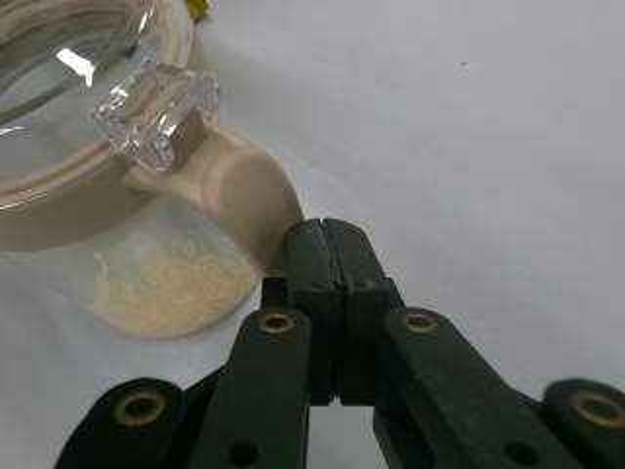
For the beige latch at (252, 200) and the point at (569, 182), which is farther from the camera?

point at (569, 182)

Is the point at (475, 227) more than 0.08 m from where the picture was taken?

yes

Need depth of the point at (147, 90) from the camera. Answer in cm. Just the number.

7.3

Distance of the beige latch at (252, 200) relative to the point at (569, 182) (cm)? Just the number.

14.2

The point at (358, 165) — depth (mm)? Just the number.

186

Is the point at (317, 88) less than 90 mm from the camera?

no

